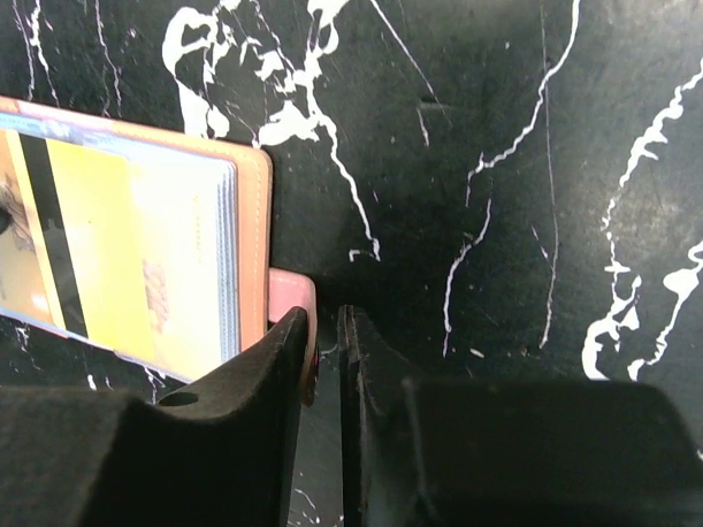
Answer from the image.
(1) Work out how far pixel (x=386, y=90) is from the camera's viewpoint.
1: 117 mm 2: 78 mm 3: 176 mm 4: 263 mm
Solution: 1: 117 mm
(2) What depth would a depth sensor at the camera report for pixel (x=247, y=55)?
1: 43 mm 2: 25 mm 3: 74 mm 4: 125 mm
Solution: 4: 125 mm
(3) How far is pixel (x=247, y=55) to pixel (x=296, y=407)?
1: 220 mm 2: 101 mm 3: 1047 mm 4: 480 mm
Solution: 2: 101 mm
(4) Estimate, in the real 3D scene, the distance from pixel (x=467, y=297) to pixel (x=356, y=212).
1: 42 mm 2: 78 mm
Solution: 1: 42 mm
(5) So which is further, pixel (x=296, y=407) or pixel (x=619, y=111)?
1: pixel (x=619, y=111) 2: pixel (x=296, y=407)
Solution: 2: pixel (x=296, y=407)
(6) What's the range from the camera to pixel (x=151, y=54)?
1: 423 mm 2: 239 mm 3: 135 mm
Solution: 3: 135 mm
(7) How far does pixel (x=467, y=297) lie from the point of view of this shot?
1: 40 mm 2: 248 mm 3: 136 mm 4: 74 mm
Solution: 3: 136 mm
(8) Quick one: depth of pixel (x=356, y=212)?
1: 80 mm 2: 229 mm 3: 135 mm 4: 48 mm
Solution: 3: 135 mm
